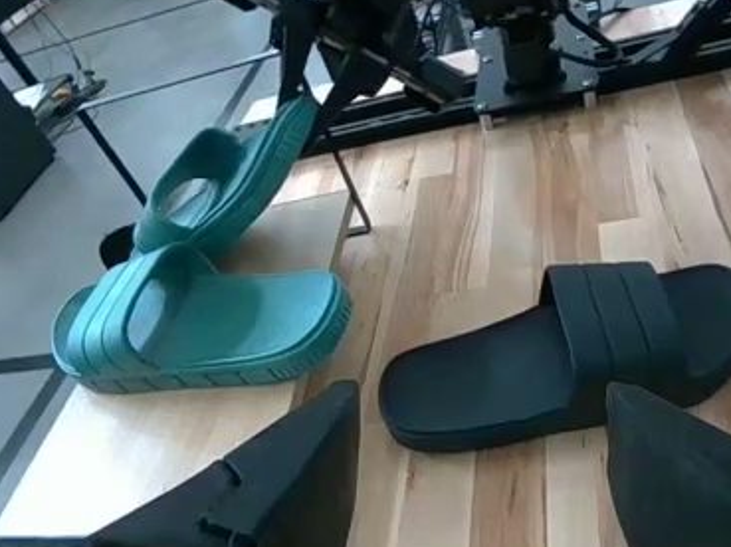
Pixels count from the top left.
If I put my fingers on the right side of the black slide at pixel (502,385), from the camera's view, are they between the black slide at pixel (502,385) and the teal slide at pixel (177,326)?
Answer:
no
Would a gripper starting at the right edge of the image have less or more risk of hitting the teal slide at pixel (177,326) than one at the left edge?
Answer:
less
